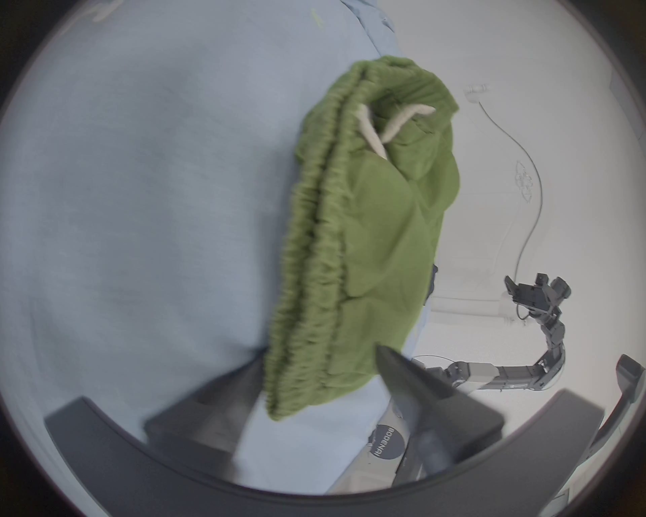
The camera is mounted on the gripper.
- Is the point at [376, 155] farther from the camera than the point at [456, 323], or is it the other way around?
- The point at [456, 323] is further.
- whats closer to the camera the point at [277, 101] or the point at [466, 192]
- The point at [277, 101] is closest.
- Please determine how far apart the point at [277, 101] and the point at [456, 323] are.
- About 103.0 cm, straight-line.
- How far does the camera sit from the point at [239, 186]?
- 6.1 cm.
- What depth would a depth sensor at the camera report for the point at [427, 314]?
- Close to 74.4 cm.
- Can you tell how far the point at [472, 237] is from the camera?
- It's about 70.2 cm away.
